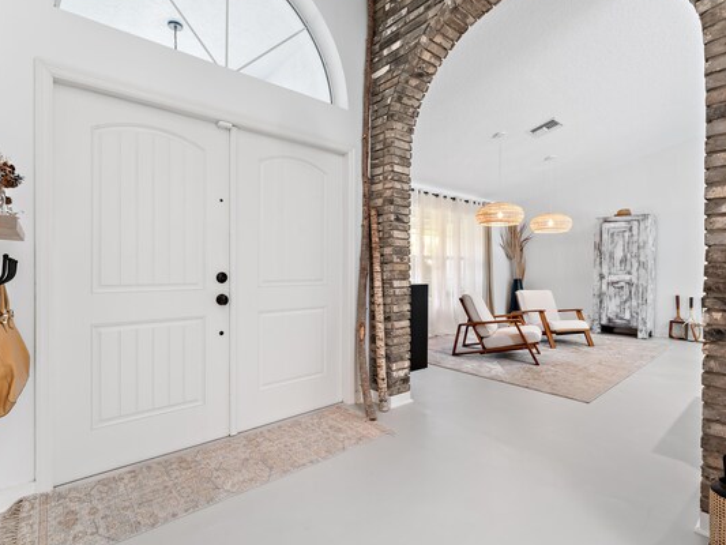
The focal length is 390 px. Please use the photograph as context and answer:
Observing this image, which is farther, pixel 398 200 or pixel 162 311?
pixel 398 200

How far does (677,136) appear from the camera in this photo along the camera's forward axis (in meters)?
6.18

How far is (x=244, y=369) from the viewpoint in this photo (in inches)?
100

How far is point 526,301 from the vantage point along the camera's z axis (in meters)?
5.78

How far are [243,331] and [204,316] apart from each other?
0.27m

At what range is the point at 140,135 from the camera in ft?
7.02

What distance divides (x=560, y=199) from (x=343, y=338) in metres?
6.38

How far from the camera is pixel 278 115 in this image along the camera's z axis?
261cm

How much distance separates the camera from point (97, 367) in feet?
6.63

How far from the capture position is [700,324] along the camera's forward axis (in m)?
6.18

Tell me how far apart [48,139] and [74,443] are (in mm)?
1510

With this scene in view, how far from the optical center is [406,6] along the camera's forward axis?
116 inches

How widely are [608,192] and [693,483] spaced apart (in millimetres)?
6281

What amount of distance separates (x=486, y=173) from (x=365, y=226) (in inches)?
171

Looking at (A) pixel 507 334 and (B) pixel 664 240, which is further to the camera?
(B) pixel 664 240

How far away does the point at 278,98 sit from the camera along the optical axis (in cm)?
259

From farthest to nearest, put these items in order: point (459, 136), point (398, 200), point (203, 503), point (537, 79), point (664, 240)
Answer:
point (664, 240), point (459, 136), point (537, 79), point (398, 200), point (203, 503)

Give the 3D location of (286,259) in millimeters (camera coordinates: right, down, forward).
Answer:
(-543, -92, 2741)

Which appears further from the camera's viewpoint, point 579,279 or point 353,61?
point 579,279

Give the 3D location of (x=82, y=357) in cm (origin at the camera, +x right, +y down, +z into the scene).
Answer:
(-145, 44, 197)

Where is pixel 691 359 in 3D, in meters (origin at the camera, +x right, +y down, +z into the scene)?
(4.10, 1.08, 4.95)

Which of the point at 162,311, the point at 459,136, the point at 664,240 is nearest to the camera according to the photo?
the point at 162,311

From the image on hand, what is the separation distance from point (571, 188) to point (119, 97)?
25.0 ft
